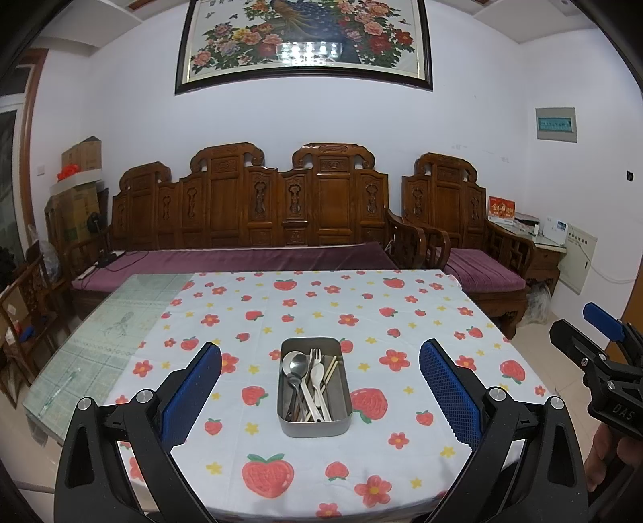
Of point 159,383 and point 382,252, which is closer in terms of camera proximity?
point 159,383

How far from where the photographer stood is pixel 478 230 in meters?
1.54

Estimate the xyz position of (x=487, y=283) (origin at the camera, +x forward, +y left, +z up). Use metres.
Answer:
(1.056, -0.848, -0.050)

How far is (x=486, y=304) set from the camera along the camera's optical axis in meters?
1.09

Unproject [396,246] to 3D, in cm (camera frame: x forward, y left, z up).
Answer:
(131.5, -41.6, 14.8)

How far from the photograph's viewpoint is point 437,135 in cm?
139.3

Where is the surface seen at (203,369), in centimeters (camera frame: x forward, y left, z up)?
(9.1, 5.0, -4.1)

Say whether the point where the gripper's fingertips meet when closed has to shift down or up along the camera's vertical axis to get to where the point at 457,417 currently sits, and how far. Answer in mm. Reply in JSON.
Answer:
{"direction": "down", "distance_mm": 19}

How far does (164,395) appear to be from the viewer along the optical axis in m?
0.07

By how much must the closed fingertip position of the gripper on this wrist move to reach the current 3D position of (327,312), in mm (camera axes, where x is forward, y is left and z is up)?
(565, -19, -76)

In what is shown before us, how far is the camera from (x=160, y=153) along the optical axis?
136.5cm

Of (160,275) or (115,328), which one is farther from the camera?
(160,275)

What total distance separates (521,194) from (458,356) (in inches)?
72.29

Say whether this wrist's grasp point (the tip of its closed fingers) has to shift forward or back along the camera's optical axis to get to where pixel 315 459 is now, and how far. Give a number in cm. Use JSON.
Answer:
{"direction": "forward", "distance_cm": 18.1}

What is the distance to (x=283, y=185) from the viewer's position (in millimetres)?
1477

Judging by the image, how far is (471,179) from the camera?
1.47m

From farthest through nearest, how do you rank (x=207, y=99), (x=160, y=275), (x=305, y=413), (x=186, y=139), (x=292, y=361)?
(x=186, y=139)
(x=207, y=99)
(x=160, y=275)
(x=292, y=361)
(x=305, y=413)

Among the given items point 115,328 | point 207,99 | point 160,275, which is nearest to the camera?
point 115,328

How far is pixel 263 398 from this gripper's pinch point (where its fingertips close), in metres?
0.37

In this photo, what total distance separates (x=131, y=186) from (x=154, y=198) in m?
0.28

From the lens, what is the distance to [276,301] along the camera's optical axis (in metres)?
0.75

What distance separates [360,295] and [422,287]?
0.24 meters

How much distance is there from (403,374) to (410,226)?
78.9cm

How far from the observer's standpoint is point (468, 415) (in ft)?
0.21

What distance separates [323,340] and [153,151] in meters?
1.83

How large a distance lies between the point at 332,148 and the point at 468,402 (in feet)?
5.22

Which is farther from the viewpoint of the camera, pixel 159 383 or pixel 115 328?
pixel 115 328
